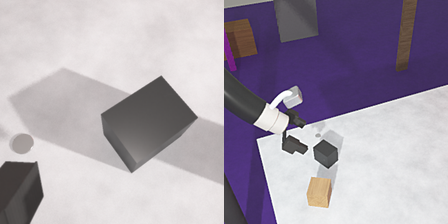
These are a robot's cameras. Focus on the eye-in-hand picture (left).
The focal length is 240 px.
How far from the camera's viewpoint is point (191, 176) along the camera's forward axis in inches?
7.95

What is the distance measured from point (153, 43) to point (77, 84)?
9.4 cm

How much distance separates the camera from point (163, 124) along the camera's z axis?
16.6 centimetres

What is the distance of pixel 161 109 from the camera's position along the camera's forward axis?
170 mm

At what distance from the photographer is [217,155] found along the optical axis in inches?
8.21

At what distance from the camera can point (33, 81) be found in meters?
0.24

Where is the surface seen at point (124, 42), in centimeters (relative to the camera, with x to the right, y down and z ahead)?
(1.4, -7.5, 25.6)

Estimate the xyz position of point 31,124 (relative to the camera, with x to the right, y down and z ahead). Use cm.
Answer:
(-7.3, 1.1, 22.1)

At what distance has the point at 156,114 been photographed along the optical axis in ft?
0.56

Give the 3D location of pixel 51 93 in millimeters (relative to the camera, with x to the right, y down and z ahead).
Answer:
(-57, -18, 233)

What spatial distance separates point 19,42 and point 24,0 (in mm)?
57

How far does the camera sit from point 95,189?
0.654 ft

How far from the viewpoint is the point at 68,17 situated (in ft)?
0.88

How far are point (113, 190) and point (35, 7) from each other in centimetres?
21.6

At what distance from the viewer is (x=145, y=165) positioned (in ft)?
0.68
